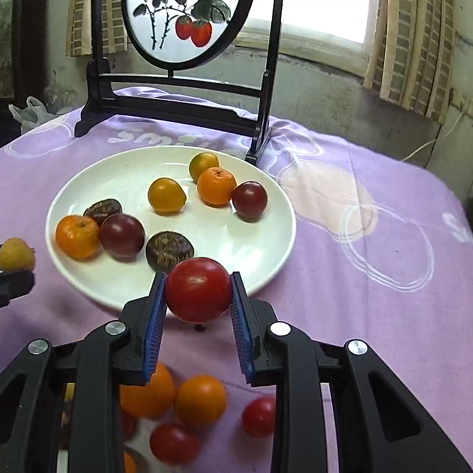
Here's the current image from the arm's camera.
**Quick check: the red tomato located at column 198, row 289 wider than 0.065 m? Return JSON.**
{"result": false}

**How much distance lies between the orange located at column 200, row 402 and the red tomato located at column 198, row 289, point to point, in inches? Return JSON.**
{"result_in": 3.4}

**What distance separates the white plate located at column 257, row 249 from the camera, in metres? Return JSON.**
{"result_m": 0.250}

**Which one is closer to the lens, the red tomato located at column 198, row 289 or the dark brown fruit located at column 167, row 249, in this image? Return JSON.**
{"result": "red tomato"}

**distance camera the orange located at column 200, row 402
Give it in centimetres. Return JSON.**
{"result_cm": 12.6}

